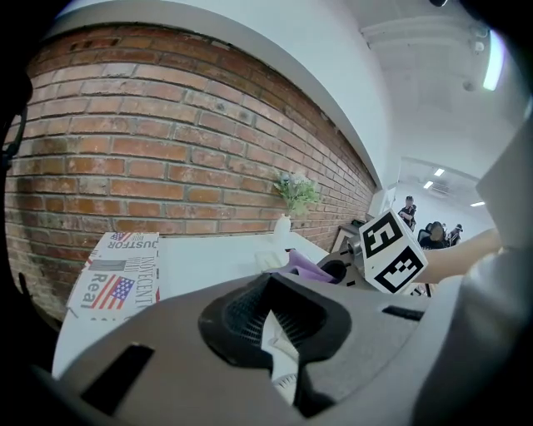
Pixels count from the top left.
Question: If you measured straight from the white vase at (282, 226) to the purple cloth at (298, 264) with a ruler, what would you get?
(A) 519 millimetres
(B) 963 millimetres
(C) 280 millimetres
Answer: (C) 280 millimetres

